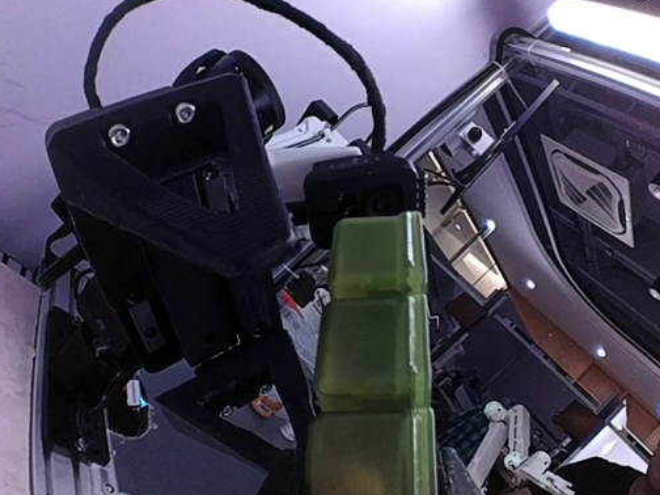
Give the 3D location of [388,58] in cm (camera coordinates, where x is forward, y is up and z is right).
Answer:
(62.5, 27.2, 8.1)

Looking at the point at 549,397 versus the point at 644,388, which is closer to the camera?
the point at 549,397

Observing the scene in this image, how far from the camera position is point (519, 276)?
207.62 inches

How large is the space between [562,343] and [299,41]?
5.60m

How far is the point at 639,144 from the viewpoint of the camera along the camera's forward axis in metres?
2.88

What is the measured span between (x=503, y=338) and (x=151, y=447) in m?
3.46

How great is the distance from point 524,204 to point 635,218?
57.10 inches

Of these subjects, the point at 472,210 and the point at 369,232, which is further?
the point at 472,210

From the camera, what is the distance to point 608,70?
0.51 metres

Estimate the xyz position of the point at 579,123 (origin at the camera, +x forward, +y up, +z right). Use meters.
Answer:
(3.407, 1.041, 2.085)

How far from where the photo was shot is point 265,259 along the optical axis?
0.348ft

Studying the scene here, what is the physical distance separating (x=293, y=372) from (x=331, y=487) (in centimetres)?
11.0

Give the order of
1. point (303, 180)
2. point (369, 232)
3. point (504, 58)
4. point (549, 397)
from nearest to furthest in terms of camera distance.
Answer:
point (369, 232) < point (303, 180) < point (504, 58) < point (549, 397)

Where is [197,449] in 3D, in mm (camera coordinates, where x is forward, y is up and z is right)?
(514, -246, -164)

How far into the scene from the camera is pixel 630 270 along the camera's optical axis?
3.96m

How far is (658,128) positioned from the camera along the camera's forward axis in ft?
8.58

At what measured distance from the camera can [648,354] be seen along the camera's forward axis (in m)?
4.04

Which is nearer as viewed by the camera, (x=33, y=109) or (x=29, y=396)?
(x=29, y=396)

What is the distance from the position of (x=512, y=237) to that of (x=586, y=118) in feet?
6.79

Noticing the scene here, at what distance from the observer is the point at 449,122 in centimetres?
70.0

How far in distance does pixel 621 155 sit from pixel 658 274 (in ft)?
4.24

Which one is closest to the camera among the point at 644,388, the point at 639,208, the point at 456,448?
the point at 456,448

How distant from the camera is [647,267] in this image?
3.66m
